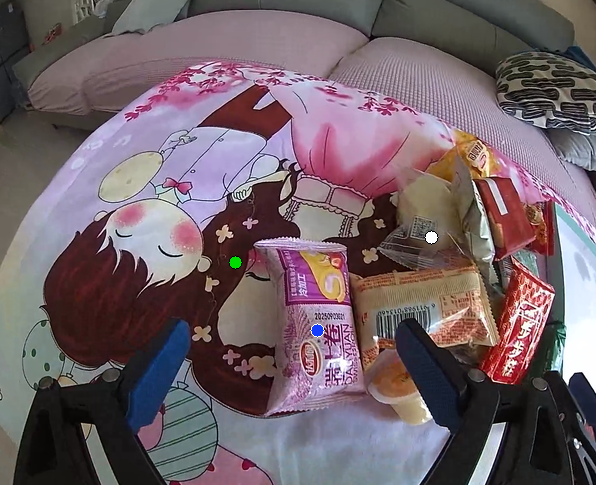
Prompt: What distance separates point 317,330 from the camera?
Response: 0.129 meters

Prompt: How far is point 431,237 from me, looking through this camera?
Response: 0.162 meters

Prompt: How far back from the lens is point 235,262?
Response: 0.184 meters

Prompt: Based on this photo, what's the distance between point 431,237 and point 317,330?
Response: 0.100 meters

